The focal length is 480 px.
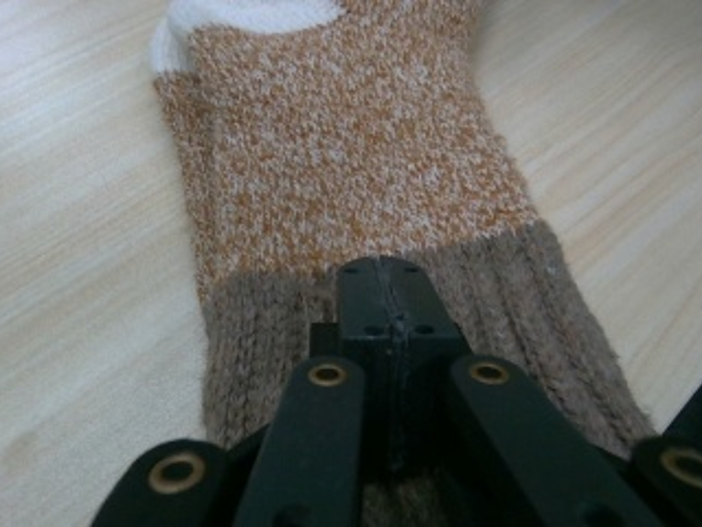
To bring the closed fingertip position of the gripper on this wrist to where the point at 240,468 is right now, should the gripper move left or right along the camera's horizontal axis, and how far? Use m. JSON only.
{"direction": "left", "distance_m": 0.022}

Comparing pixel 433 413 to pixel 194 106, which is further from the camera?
pixel 194 106

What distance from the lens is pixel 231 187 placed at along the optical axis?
13.9cm

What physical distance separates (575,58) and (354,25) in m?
0.092

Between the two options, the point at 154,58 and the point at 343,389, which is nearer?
the point at 343,389

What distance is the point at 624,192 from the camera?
16.6cm

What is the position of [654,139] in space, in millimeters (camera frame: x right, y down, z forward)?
(113, -46, 178)

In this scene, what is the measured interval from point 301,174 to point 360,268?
5.4cm

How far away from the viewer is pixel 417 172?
0.491ft

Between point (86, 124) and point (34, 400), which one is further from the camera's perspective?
point (86, 124)

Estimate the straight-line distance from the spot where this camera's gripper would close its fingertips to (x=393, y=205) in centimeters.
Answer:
3.7

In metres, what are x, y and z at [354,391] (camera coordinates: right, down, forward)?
(0.000, 0.018, 0.068)

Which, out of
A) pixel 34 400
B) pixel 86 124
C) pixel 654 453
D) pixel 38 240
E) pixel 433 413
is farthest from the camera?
pixel 86 124

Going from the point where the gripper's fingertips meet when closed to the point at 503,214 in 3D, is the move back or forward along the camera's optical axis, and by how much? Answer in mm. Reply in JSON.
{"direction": "forward", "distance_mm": 29}

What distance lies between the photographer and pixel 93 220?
147 mm

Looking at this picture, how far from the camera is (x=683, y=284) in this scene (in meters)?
0.152

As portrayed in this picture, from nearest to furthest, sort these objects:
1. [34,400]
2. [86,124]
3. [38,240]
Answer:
[34,400] → [38,240] → [86,124]

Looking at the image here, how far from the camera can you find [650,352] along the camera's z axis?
14.1 cm

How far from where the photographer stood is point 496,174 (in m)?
0.152

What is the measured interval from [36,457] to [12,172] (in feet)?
0.302

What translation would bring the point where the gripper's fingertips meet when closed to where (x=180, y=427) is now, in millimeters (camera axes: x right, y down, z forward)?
(-49, 33, 4)

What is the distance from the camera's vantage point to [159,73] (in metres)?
0.172

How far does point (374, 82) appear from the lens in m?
0.169

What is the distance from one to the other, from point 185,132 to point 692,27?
217 millimetres

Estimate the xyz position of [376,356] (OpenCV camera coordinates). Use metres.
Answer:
(0.004, 0.015, 0.078)

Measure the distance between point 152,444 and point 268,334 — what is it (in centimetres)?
4.4

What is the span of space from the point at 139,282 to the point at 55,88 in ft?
0.284
